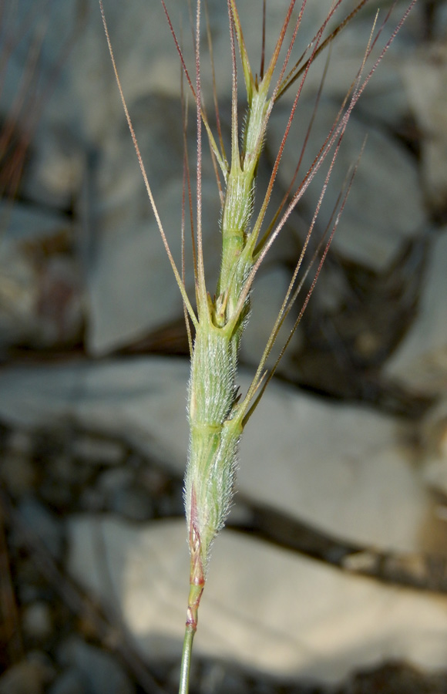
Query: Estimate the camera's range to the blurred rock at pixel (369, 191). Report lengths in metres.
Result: 0.196
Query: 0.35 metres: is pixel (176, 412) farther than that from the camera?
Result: no
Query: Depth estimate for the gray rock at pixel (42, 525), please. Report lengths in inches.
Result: 7.1
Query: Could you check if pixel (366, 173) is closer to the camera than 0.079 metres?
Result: no
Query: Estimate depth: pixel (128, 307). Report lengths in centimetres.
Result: 19.4
